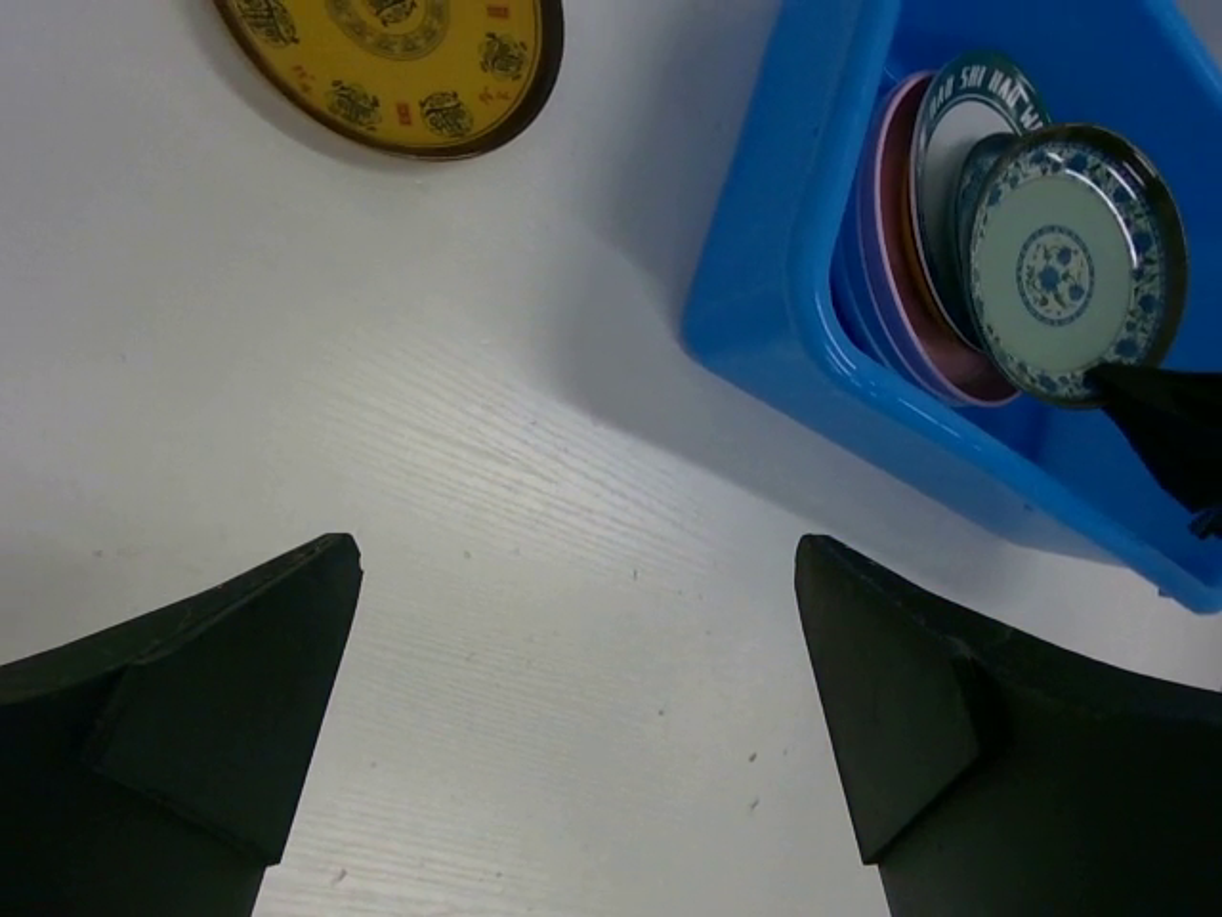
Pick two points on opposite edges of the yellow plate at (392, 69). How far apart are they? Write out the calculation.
Actual size ≈ 12.2 cm
Edge pixels: (270, 80), (554, 80)
Apparent size = 554 - 270 = 284 px
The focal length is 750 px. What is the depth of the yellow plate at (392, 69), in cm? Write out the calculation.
Depth = focal length × actual size / apparent size = 750 × 12.2 / 284 = 32.2 cm
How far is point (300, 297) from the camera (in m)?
0.297
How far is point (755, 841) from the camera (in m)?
0.411
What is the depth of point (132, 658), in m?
0.084
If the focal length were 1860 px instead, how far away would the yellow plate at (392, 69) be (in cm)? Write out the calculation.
Depth = focal length × actual size / apparent size = 1860 × 12.2 / 284 = 79.9 cm
